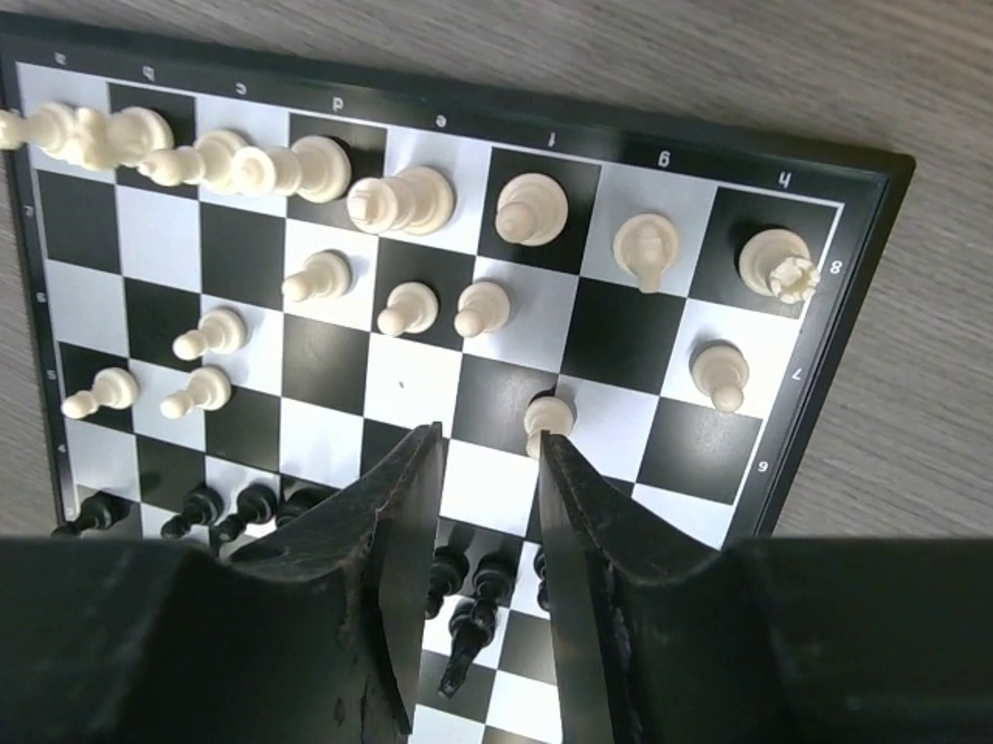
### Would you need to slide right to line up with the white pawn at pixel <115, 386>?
No

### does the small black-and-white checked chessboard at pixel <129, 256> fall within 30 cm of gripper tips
Yes

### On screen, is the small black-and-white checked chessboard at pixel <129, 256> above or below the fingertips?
Above

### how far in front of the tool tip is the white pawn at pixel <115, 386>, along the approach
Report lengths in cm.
Roughly 5.4 cm

